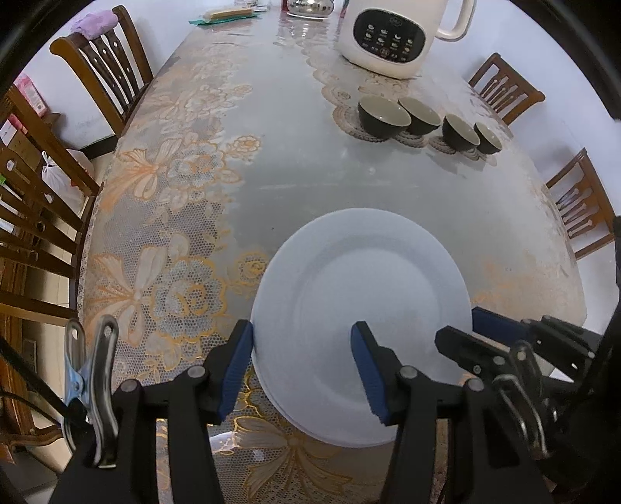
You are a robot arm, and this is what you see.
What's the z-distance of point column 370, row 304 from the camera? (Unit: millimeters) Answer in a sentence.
From the lens, point column 370, row 304 is about 139 millimeters away.
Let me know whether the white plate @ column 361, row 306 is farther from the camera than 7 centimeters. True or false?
True
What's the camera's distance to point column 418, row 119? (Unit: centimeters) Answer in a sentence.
The z-distance from the camera to point column 418, row 119 is 21.0 centimeters.
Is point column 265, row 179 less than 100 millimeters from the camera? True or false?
False
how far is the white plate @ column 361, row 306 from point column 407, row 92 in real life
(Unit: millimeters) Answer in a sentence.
Measured point to point, point column 407, row 92 and the white plate @ column 361, row 306 are 379 millimeters apart.
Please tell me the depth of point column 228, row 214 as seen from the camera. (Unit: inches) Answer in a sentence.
The distance from the camera to point column 228, row 214 is 6.8 inches.
